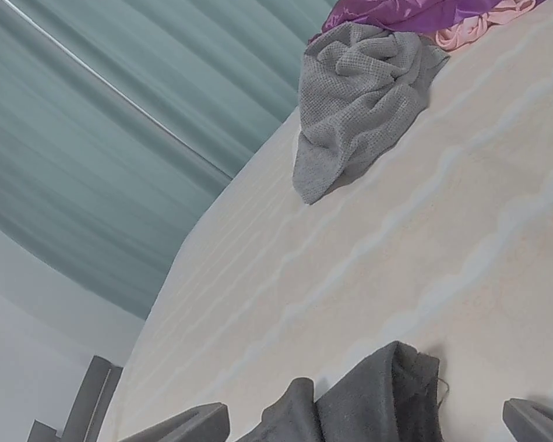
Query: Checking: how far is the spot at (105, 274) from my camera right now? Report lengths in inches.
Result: about 90.8 in
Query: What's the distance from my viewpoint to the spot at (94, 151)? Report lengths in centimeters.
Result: about 175.5 cm
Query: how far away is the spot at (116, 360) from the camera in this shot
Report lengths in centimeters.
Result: about 219.1 cm
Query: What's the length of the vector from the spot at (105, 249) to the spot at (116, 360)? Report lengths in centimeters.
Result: about 85.8 cm
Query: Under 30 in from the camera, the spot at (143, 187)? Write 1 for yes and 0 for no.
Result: 0
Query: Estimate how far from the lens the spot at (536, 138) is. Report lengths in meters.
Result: about 0.127 m
